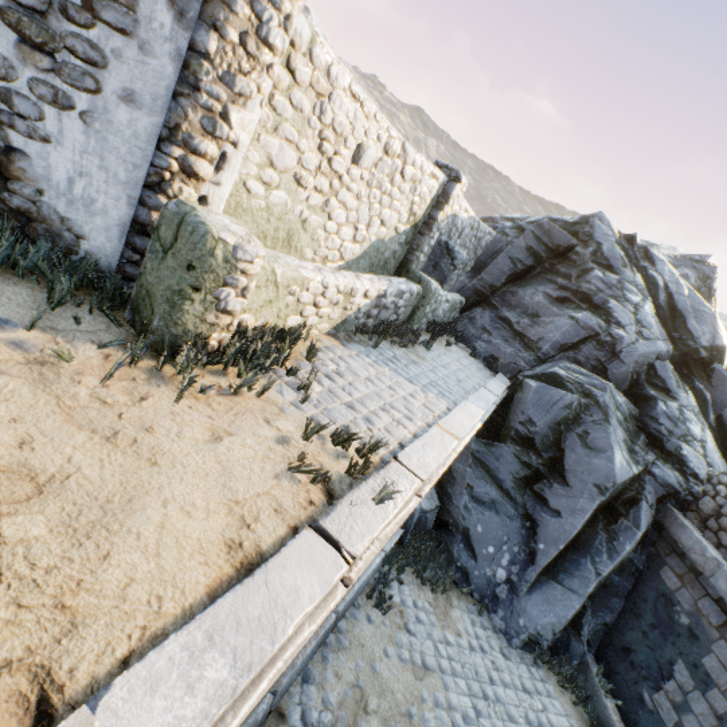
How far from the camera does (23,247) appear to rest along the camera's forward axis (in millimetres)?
3768

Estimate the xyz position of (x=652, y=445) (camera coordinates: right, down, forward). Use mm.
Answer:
(6081, 1726, 8699)

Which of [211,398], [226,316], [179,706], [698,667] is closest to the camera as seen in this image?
[179,706]

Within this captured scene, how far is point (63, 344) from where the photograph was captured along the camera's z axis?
299 cm

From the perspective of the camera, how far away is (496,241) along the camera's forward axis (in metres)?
14.0

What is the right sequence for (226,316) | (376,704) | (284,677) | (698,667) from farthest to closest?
(698,667)
(376,704)
(284,677)
(226,316)

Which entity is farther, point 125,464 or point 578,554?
point 578,554

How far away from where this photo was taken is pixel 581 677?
729cm

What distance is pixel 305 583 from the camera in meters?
2.31

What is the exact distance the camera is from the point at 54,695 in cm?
155

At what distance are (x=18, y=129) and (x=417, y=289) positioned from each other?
6202 millimetres

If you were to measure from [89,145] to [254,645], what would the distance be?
4.04 metres

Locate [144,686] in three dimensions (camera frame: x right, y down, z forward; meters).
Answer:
(-0.81, 1.20, 1.58)

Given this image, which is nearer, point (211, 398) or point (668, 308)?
point (211, 398)

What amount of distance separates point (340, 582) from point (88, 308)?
3.15 m

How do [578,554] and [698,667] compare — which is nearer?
[698,667]

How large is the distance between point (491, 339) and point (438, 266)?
2.32 meters

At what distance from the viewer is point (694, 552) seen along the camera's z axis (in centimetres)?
725

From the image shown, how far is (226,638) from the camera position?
187 centimetres

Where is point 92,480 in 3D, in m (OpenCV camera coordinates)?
(-1.48, 0.64, 2.39)

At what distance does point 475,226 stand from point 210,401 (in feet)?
34.0

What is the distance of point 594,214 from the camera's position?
11713mm

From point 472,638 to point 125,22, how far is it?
9041 millimetres
